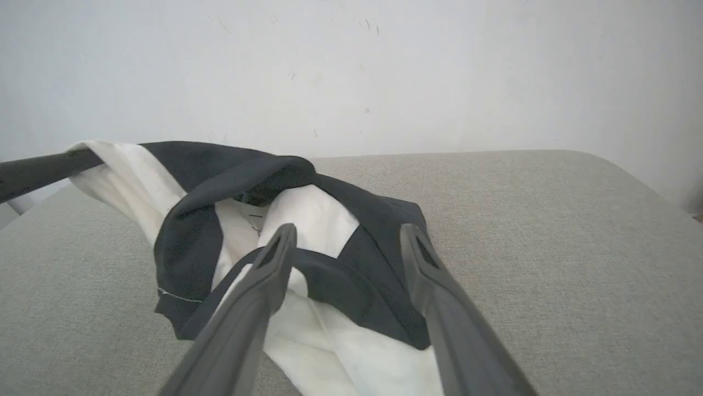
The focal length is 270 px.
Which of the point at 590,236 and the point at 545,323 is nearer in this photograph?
the point at 545,323

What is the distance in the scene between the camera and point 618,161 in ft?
2.123

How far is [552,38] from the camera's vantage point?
0.498m

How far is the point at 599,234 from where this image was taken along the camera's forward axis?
0.984 ft

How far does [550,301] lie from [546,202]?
16.5 cm

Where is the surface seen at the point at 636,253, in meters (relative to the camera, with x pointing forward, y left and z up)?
(0.276, -0.307, -0.059)

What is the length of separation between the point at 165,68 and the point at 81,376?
0.584 meters

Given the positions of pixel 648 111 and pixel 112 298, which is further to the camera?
pixel 648 111

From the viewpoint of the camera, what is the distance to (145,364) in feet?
0.724

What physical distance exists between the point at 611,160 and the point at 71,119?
4.462 ft

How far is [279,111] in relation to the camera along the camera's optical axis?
0.619 metres

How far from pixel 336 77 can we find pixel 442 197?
354 millimetres

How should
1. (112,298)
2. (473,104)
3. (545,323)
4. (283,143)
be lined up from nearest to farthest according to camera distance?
(545,323), (112,298), (473,104), (283,143)

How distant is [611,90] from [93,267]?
0.940m

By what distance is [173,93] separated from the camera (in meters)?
0.604

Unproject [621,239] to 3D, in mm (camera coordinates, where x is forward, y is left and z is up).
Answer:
(292, -305, -46)

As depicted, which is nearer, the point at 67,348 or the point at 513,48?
the point at 67,348

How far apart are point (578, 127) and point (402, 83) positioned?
0.422 metres

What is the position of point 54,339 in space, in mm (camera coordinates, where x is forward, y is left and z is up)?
(241, 282, -135)

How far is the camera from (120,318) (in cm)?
25.2

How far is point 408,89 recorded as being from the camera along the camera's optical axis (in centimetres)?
57.2

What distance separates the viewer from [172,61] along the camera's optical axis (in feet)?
1.843

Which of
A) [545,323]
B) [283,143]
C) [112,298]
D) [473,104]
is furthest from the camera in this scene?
[283,143]
